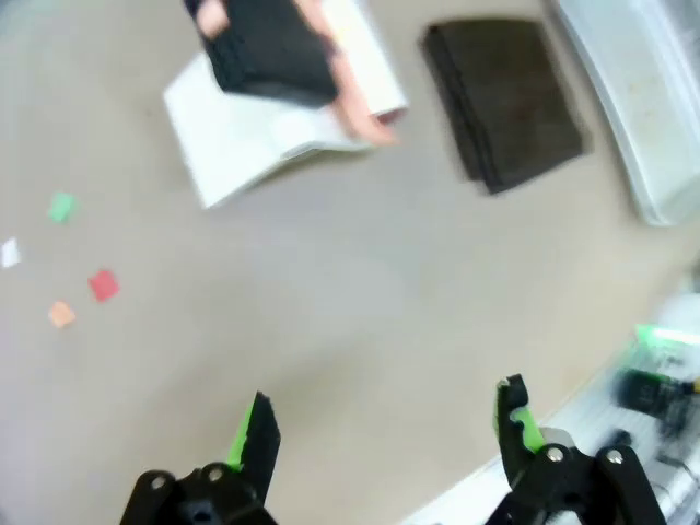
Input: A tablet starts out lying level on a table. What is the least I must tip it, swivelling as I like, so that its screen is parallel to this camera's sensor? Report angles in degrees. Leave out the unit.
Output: 17
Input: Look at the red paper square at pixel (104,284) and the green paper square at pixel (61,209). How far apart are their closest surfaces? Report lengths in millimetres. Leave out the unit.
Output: 51
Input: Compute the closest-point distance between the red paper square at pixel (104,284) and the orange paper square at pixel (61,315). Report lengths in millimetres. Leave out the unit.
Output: 23
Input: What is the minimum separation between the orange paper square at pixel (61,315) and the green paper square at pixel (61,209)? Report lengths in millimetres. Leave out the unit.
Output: 63
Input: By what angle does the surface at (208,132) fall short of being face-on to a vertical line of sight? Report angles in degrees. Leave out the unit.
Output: 50
